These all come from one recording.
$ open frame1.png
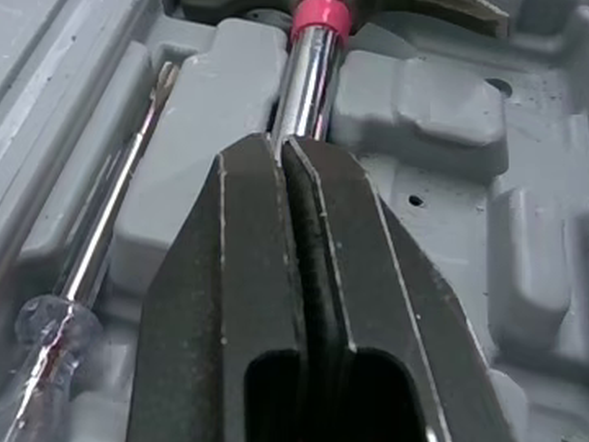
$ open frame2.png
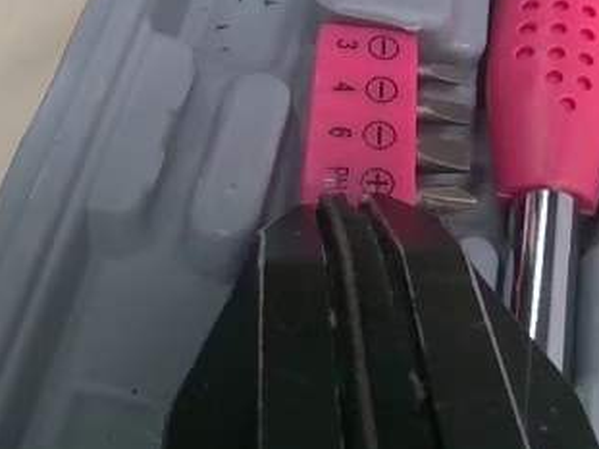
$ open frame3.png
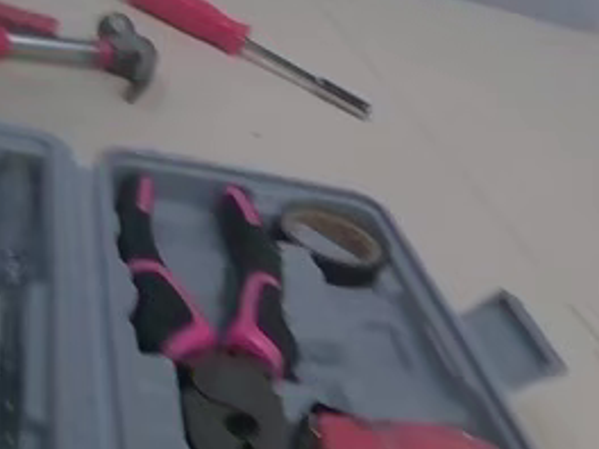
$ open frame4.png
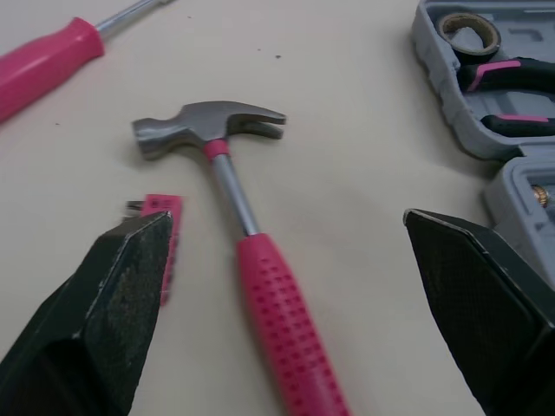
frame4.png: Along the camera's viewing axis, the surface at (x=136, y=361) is 70 mm out.
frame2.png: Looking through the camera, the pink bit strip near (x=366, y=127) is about 106 mm away.
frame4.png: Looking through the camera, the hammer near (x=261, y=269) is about 137 mm away.
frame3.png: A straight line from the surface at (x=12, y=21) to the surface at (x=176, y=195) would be 169 mm long.
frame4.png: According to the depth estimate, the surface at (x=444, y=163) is 184 mm from the camera.
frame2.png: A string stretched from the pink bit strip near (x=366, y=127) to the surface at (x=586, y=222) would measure 35 mm.
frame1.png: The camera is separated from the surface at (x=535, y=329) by 111 mm.
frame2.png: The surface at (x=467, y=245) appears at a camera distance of 105 mm.
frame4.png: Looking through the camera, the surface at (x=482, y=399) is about 67 mm away.
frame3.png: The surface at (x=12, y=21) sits 445 mm from the camera.
